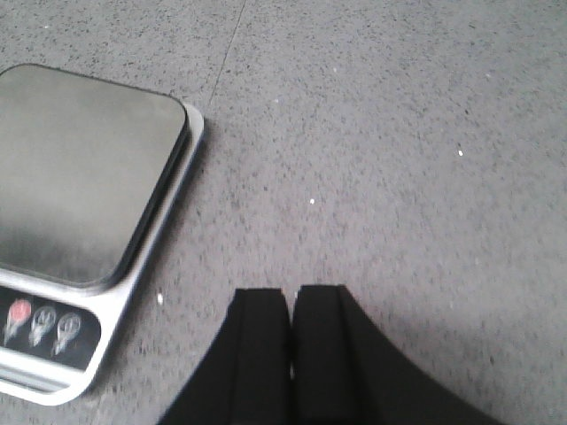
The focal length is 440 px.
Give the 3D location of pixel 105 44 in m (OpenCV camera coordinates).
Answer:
(-0.145, -0.131, 0.366)

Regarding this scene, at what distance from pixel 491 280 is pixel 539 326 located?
0.038 m

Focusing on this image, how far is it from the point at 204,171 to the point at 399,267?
15.1 centimetres

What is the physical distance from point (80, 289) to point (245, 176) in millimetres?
131

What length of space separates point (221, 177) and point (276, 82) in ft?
0.326

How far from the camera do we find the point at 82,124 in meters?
0.285

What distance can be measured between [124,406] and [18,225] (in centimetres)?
11.9

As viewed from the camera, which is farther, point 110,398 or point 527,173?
point 527,173

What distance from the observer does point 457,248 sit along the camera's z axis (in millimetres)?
298

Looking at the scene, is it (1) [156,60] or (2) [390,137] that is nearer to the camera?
(2) [390,137]

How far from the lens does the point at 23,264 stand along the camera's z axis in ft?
0.795

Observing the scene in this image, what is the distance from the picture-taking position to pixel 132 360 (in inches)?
10.02

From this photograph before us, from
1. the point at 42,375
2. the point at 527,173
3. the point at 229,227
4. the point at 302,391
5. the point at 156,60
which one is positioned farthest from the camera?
the point at 156,60

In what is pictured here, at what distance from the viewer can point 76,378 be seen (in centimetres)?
23.0

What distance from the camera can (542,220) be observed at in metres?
0.311

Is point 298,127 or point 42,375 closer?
point 42,375

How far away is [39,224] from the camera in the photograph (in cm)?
25.3

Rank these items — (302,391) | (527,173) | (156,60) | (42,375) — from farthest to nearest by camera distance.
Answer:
(156,60)
(527,173)
(42,375)
(302,391)

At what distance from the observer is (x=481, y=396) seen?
255 millimetres

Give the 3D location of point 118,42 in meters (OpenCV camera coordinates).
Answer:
(-0.136, -0.133, 0.368)

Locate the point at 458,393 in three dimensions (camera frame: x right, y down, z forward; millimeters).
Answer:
(103, 111, 255)

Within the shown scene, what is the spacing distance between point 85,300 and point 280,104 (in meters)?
0.201

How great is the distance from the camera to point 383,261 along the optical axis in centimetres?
29.1
